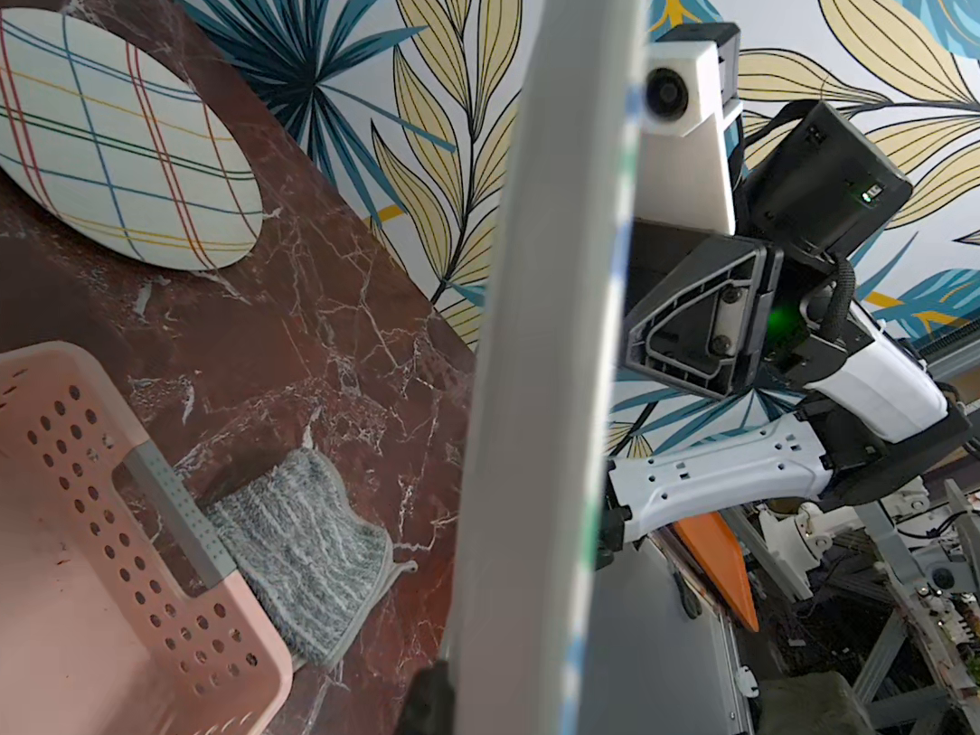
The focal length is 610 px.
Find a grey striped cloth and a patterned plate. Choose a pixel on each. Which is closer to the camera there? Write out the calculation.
Grey striped cloth: at (310, 555), depth: about 43.4 cm
Patterned plate: at (105, 136), depth: about 52.1 cm
Comparison: 43.4 < 52.1
Answer: grey striped cloth
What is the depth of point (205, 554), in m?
0.319
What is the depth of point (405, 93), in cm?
76.5
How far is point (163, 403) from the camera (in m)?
0.441
